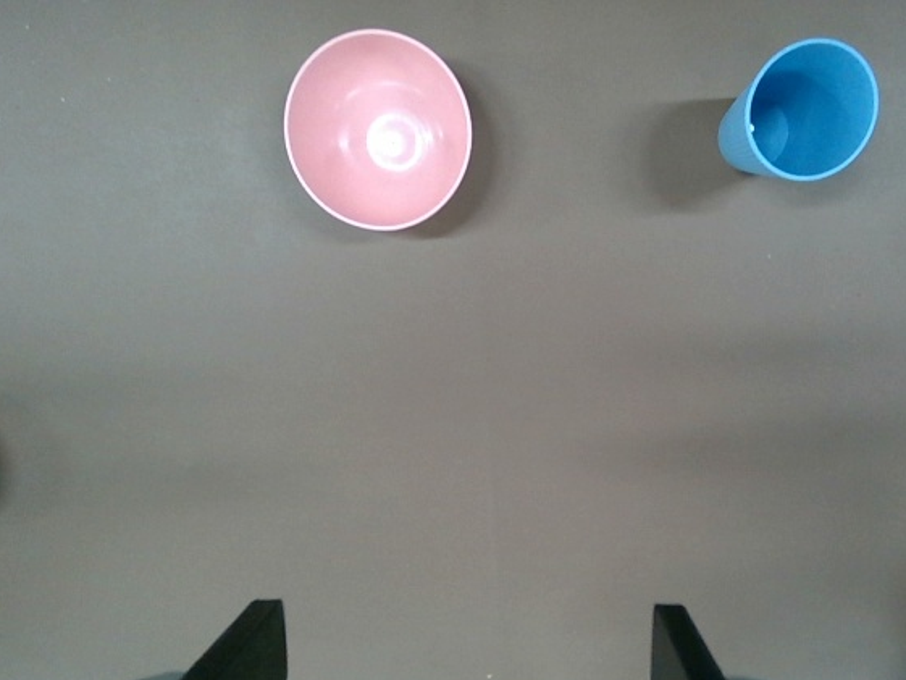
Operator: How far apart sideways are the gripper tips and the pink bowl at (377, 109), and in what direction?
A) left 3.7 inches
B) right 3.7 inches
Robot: A
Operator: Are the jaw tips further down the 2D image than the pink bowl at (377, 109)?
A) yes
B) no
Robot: A
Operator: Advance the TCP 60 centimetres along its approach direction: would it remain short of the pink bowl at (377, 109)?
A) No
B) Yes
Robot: A
